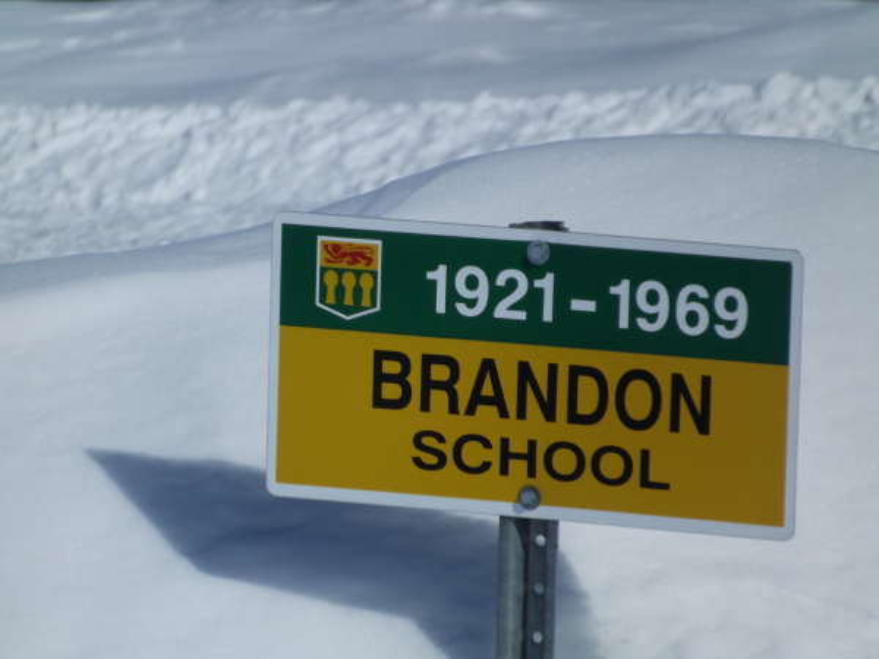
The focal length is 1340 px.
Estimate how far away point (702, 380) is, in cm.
149.7
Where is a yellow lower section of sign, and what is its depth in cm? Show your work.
Location: (531, 423)
Edges: (280, 401), (781, 445)
Apparent size = √((781 − 280)² + (445 − 401)²) = 503 px
Actual size ≈ 56.7 cm
Depth = focal length × actual size ÷ apparent size = 1340 × 56.7 ÷ 503 = 151.0 cm
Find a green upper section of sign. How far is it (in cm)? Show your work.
Location: (570, 281)
Edges: (284, 277), (790, 312)
Apparent size = √((790 − 284)² + (312 − 277)²) = 507 px
Actual size ≈ 56.8 cm
Depth = focal length × actual size ÷ apparent size = 1340 × 56.8 ÷ 507 = 150.1 cm
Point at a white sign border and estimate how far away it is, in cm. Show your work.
Location: (542, 510)
Edges: (270, 343), (797, 404)
Apparent size = √((797 − 270)² + (404 − 343)²) = 531 px
Actual size ≈ 59.6 cm
Depth = focal length × actual size ÷ apparent size = 1340 × 59.6 ÷ 531 = 150.4 cm
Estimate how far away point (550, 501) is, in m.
1.50
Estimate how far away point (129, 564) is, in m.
1.84
